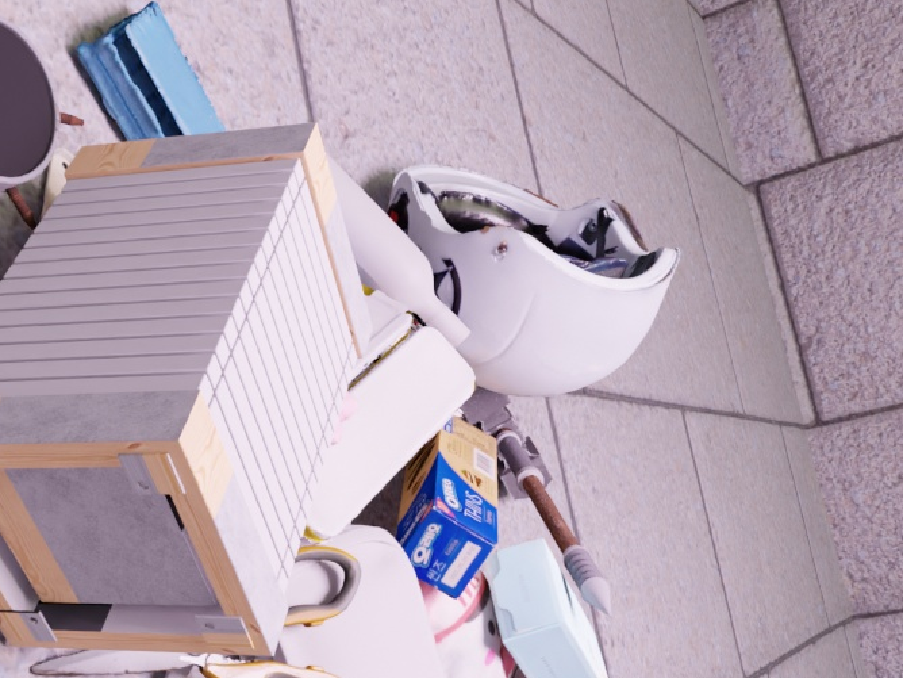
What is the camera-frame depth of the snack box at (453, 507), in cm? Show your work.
Edges: (464, 419), (440, 592)
Physical size parallel to the image plane ~ 13.3 cm
Apparent size = sqrt((464 - 440)**2 + (592 - 419)**2) = 175 px
Focal length ~ 1240 px
Distance from the camera = focal length * physical size / apparent size = 1240 * 13.3 / 175 = 94.2 cm
